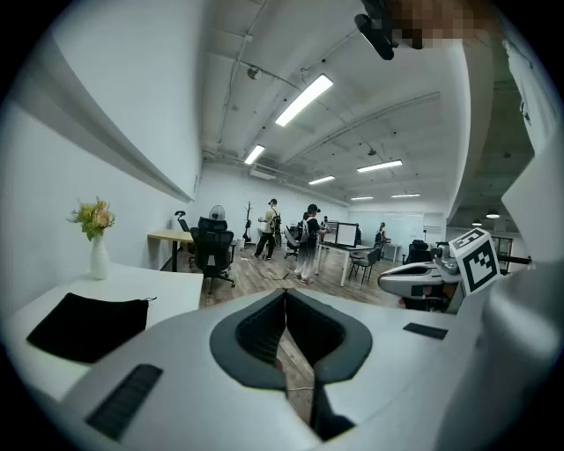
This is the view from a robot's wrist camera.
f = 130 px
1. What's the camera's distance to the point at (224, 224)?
~1.48 metres
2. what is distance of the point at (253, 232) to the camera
~4.92 metres
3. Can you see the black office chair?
yes
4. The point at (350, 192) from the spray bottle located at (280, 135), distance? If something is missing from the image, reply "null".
null
